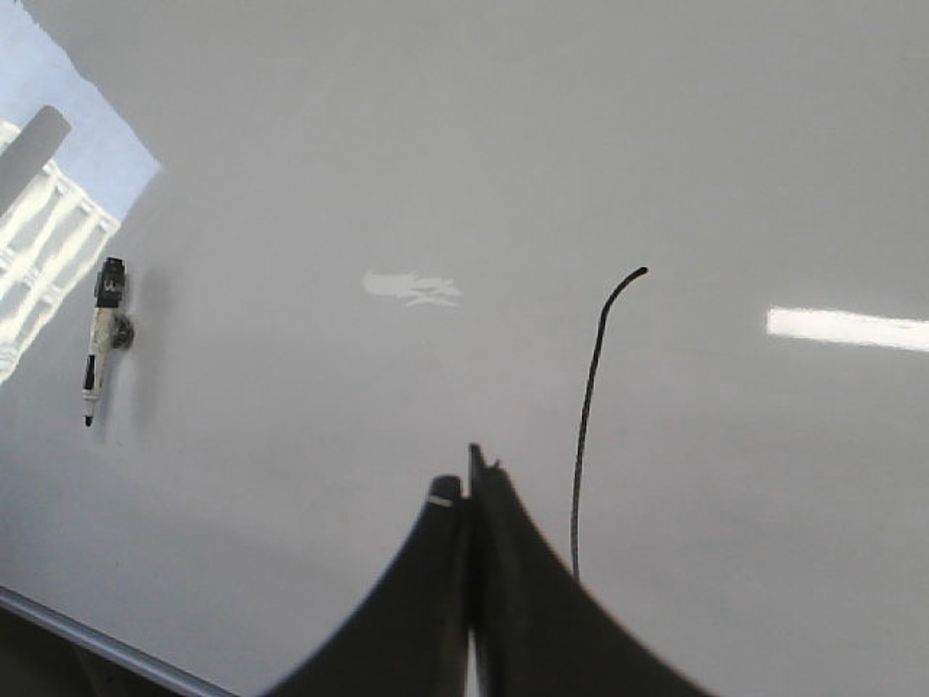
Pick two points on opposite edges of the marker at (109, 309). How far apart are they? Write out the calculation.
Physical span: about 11.6 cm
Edge pixels: (99, 398), (116, 258)
Span in the image = sqrt((116 - 99)^2 + (398 - 258)^2) = 141 px
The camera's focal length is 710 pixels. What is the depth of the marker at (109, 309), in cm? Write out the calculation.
Depth = focal length * physical span / span in the image = 710 * 11.6 / 141 = 58.4 cm
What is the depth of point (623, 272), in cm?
42.8
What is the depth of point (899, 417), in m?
0.360
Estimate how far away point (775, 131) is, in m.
0.395
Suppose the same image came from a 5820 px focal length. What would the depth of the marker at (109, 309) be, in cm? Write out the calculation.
Depth = focal length * physical span / span in the image = 5820 * 11.6 / 141 = 478.8 cm
